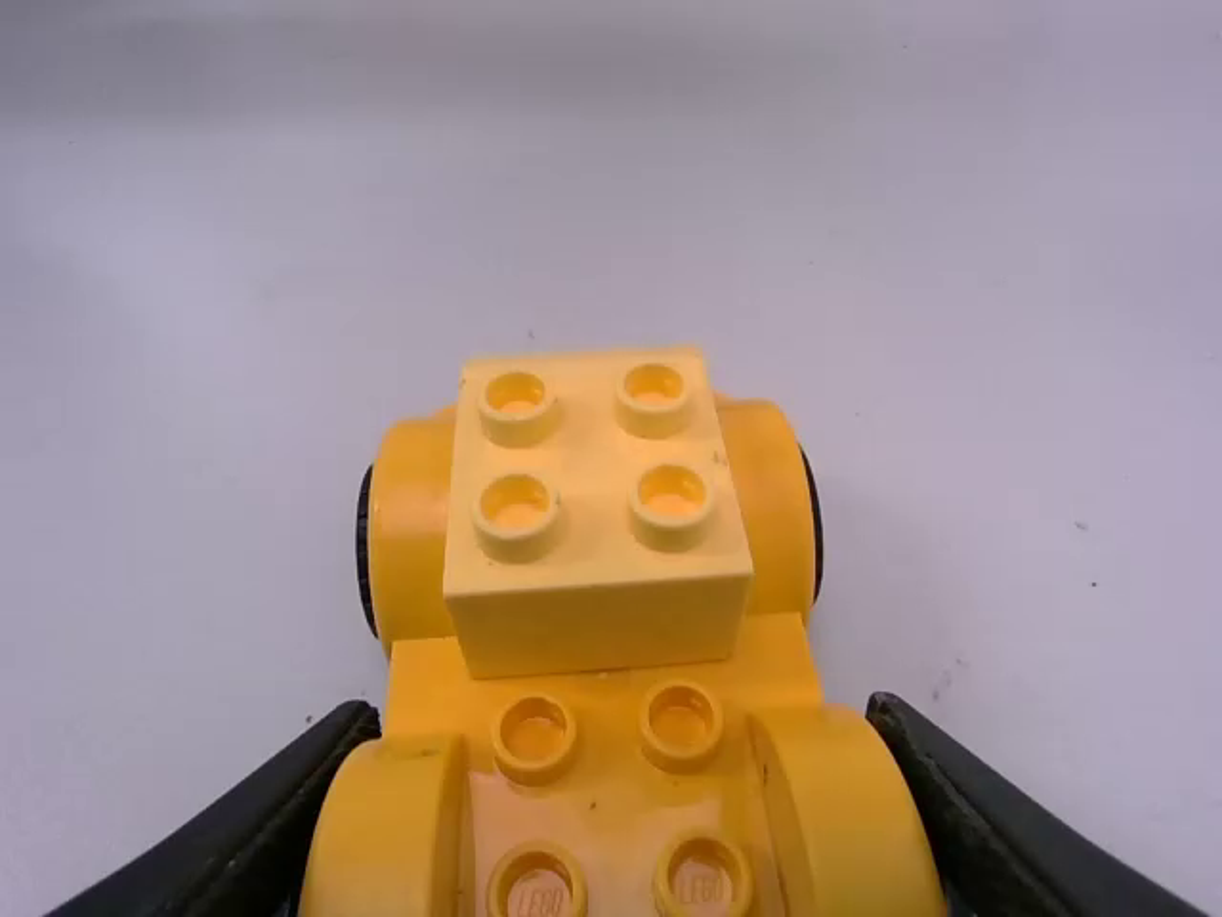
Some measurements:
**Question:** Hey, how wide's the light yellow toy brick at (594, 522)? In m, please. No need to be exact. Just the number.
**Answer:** 0.03

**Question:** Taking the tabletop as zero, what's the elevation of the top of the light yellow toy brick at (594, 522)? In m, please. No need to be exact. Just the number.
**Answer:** 0.04

